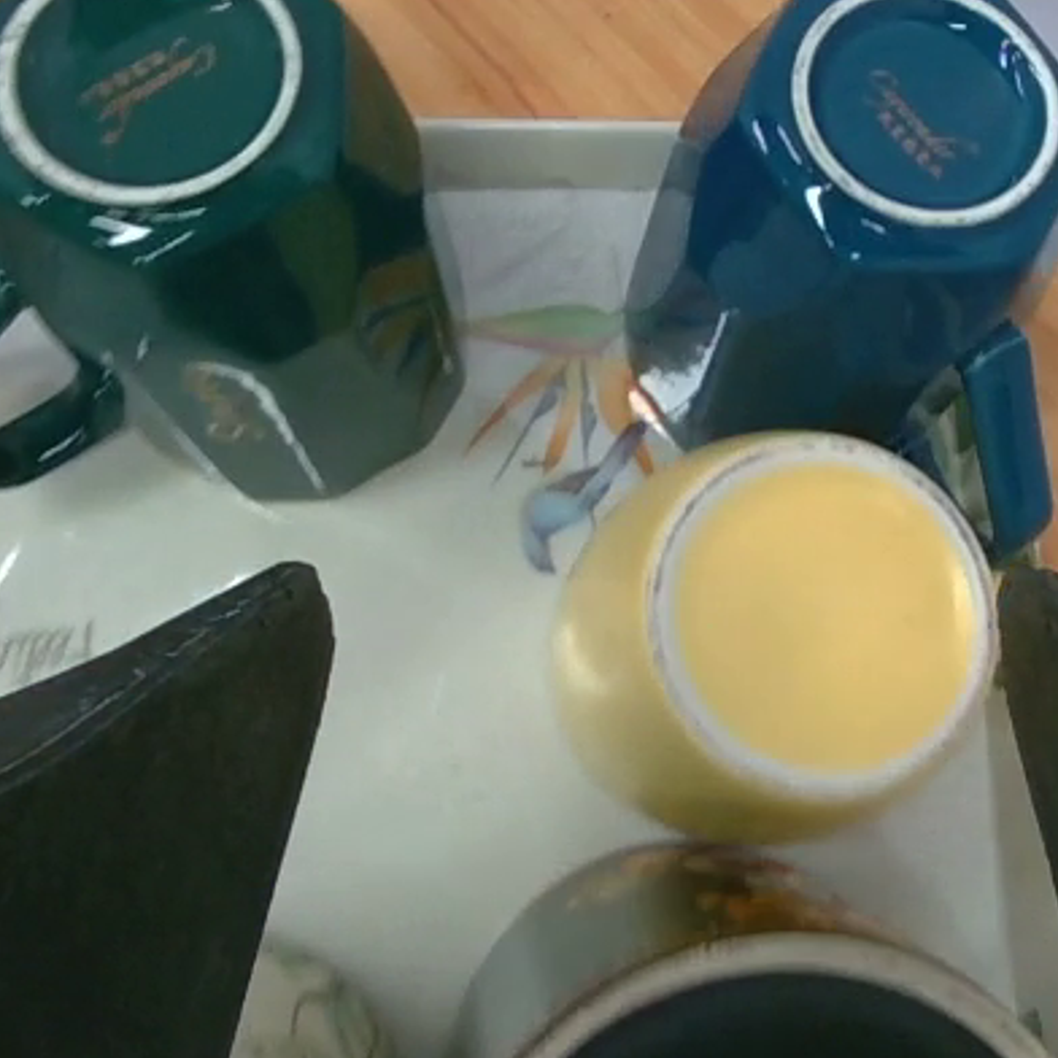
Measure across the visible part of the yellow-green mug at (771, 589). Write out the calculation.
Real size ≈ 6.4 cm
Edges: (760, 436), (789, 840)
Size in the image = √((789 - 760)² + (840 - 436)²) = 405 px
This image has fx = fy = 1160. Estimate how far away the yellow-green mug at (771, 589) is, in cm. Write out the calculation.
Distance = focal length · real size / size in the image = 1160 · 6.4 / 405 = 18.3 cm
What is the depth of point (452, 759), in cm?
26.6
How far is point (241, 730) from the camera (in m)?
0.115
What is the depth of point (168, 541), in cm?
27.1
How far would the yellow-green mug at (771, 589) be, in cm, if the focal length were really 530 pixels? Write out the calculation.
Distance = focal length · real size / size in the image = 530 · 6.4 / 405 = 8.4 cm
